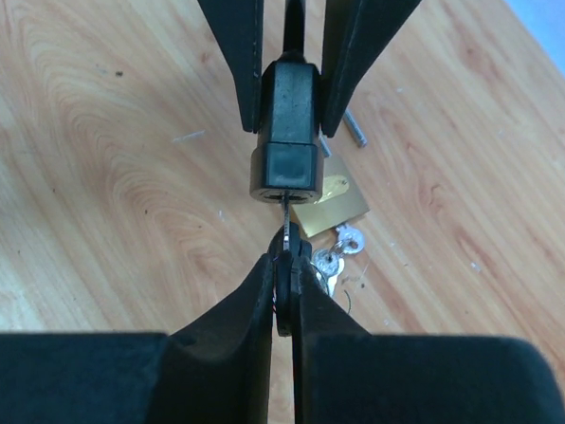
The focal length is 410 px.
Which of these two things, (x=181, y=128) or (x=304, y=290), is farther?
(x=181, y=128)

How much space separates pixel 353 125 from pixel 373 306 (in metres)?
0.137

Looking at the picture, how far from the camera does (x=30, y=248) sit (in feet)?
0.661

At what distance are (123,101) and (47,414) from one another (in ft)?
0.809

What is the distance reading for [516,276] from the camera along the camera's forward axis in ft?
1.085

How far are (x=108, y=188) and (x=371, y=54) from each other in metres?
0.161

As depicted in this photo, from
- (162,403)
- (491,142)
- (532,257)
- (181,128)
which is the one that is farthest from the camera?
(491,142)

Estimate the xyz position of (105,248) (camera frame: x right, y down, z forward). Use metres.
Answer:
(-0.091, 0.019, 0.215)

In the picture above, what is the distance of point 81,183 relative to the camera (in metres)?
0.222

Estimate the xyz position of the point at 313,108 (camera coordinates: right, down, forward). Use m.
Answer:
(0.011, -0.037, 0.146)

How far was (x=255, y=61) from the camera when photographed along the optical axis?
131 millimetres

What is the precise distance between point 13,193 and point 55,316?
0.214ft

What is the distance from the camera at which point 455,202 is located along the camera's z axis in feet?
1.094

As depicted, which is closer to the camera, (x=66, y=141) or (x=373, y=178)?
(x=66, y=141)

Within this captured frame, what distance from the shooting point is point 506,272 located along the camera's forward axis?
32.7 centimetres

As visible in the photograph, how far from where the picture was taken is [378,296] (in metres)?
0.269

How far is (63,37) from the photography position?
250mm
